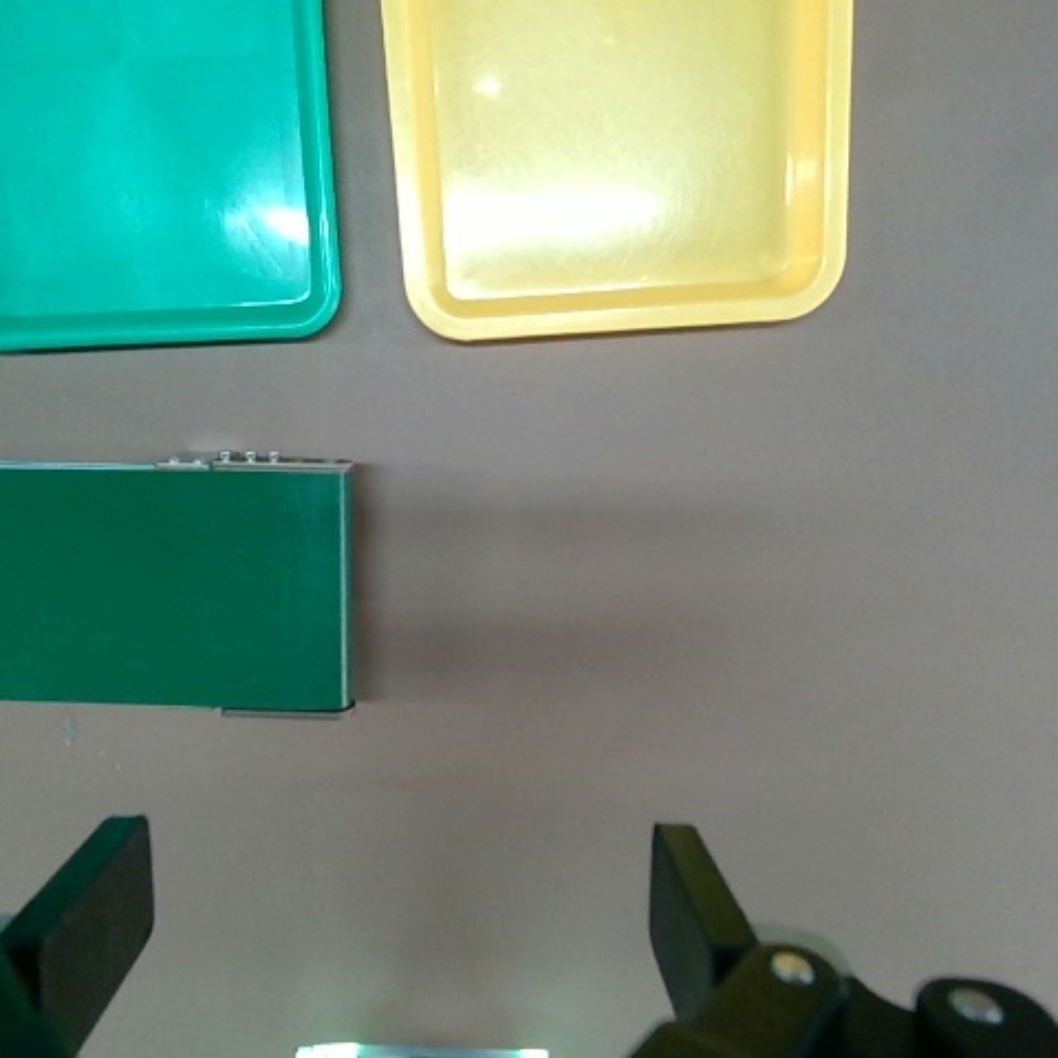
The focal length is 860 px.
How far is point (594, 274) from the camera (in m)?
0.54
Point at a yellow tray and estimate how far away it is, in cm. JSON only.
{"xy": [620, 164], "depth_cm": 52.1}
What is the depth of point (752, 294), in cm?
52.4
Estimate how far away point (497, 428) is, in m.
0.56
